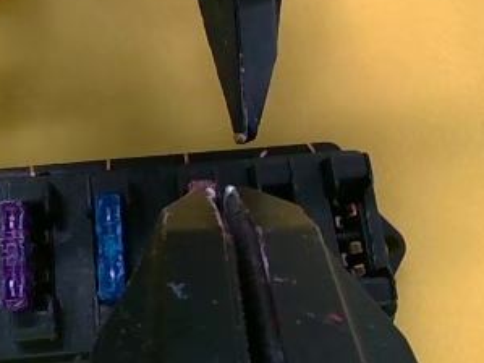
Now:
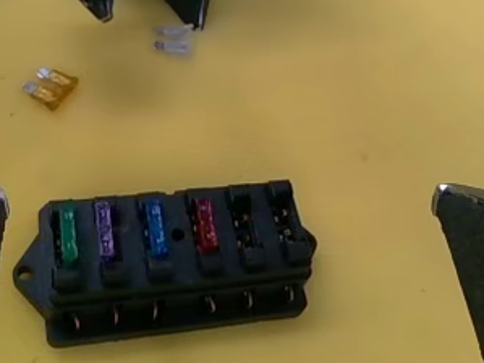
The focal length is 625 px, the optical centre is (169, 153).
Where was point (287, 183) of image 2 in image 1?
[362, 160]
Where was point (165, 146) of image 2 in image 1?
[164, 69]
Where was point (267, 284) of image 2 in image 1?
hidden
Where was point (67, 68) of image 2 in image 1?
out of view
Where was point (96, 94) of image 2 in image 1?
out of view
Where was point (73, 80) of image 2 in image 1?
out of view
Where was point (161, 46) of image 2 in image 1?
out of view
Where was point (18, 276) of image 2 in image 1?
out of view
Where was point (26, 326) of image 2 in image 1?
out of view
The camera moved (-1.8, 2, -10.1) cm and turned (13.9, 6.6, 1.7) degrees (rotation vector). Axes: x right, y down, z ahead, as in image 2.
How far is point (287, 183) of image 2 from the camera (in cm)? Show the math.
Match in image 1: (362, 160)
Lens distortion: small
Without the rotation = (362, 160) rotated by (-13.9, -6.6, -1.7) degrees = (292, 308)
Shift in y = 308 - 183 = 125 px
Pixels from centre = 308 - 153 = 155 px
Depth = (focal length * move down - pixels from centre * move ahead) / shift = (625 * 2 - 155 * (-10.1)) / 125 = (1250 - (-1565.5)) / 125 = 2815.5 / 125 = 22.5 cm
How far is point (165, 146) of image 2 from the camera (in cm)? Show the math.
Match in image 1: (164, 69)
Lens distortion: small
Without the rotation = (164, 69) rotated by (-13.9, -6.6, -1.7) degrees = (91, 223)
Shift in y = 223 - 146 = 77 px
Pixels from centre = 223 - 153 = 70 px
Depth = (focal length * move down - pixels from centre * move ahead) / shift = (625 * 2 - 70 * (-10.1)) / 77 = (1250 - (-707)) / 77 = 1957 / 77 = 25.4 cm
